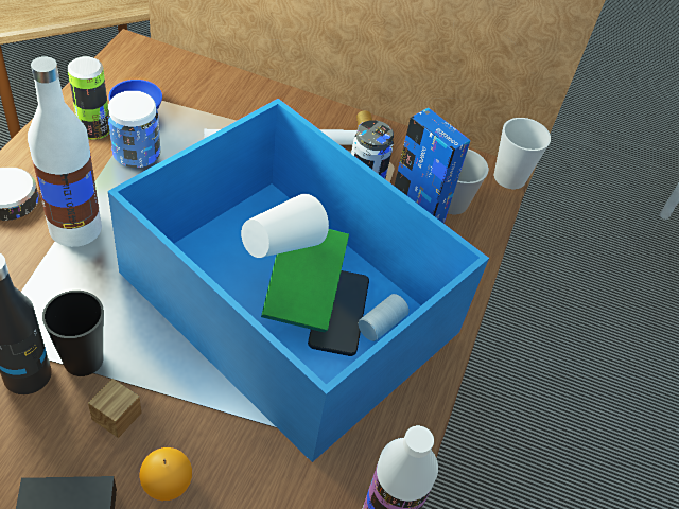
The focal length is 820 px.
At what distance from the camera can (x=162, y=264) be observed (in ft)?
3.452

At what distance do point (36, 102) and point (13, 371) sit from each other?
1.568 m

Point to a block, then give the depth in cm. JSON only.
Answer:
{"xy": [115, 407], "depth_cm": 100.6}

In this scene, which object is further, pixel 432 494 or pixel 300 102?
pixel 432 494

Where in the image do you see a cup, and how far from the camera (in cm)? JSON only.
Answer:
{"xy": [518, 158], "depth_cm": 133.6}

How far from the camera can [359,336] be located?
115.3 centimetres

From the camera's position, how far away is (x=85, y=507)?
3.054ft

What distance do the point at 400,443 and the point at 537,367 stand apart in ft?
3.899

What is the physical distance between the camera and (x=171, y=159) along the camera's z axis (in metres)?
1.108

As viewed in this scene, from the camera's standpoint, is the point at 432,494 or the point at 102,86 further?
the point at 432,494

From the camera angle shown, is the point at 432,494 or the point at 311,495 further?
the point at 432,494

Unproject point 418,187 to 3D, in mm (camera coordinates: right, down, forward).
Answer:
(122, -104, 1270)

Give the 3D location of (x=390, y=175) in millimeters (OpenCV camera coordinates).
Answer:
(87, -133, 1383)

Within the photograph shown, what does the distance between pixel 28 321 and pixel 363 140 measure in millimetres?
570

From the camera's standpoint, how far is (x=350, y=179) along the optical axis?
1.174 meters

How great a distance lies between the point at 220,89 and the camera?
147.8cm

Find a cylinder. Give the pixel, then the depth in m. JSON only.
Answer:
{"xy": [383, 317], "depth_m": 1.140}

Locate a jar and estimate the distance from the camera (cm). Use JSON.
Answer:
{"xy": [134, 129], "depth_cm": 125.9}

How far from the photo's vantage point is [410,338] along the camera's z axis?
1018 millimetres

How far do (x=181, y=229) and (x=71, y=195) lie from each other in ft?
0.555

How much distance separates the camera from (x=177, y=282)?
1.048m
